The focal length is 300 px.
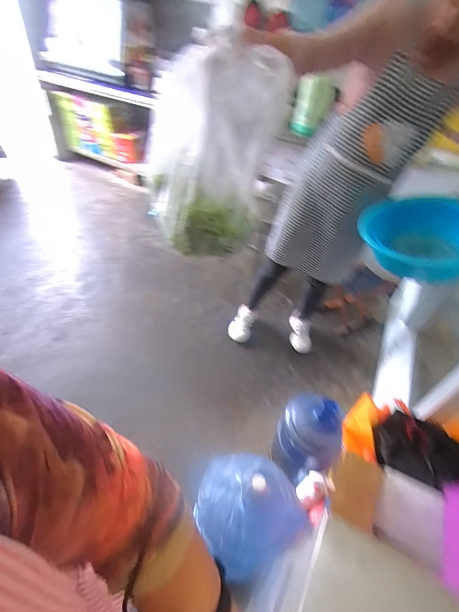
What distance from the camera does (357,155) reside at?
103.8 centimetres

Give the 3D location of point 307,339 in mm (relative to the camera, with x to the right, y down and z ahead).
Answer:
(451, 195, 1734)

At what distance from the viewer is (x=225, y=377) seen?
5.043 ft

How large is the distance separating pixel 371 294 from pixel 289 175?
1.10 m

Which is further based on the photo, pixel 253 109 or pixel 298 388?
pixel 298 388

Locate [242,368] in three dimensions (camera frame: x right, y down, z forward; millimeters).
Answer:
(65, 324, 1557)

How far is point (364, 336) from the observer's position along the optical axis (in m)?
1.91

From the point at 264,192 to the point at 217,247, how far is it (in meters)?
1.33

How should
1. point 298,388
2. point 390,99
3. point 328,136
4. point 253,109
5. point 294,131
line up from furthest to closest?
point 294,131, point 298,388, point 328,136, point 390,99, point 253,109

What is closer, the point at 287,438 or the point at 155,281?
the point at 287,438

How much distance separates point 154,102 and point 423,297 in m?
2.33

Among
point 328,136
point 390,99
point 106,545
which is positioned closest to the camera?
point 106,545

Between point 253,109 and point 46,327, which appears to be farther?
point 46,327

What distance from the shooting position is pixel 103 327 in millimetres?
1732

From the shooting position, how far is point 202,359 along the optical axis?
1.67 metres

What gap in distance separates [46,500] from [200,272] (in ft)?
6.25

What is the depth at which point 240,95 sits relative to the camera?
2.459 ft

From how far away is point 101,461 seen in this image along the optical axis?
0.780 ft

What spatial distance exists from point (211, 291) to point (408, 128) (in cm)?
136.9

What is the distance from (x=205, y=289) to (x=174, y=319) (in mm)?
323

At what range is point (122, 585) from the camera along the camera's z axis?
0.28 meters

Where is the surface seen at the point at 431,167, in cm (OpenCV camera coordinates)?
(115.7, -79.8, 173.3)

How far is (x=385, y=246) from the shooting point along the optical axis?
1.02 m
